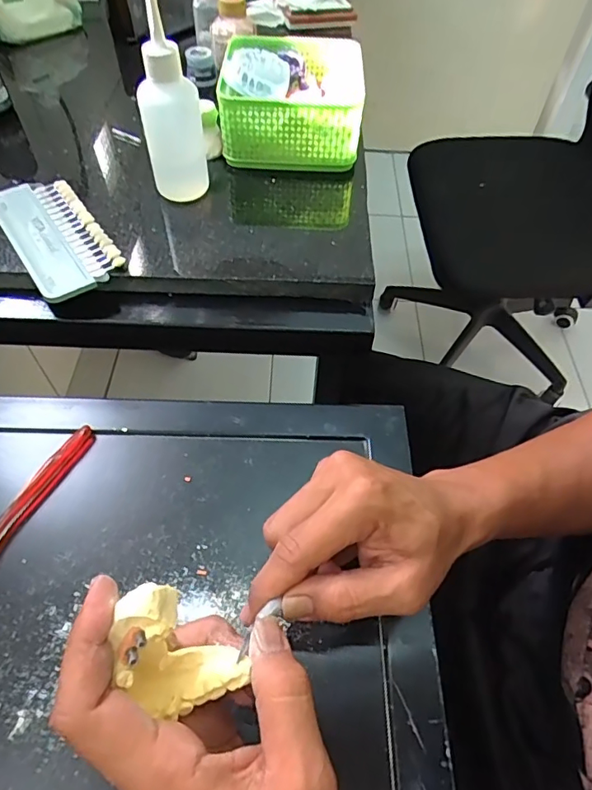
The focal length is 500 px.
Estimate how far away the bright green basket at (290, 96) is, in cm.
49.4
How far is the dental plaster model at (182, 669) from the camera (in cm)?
21.6
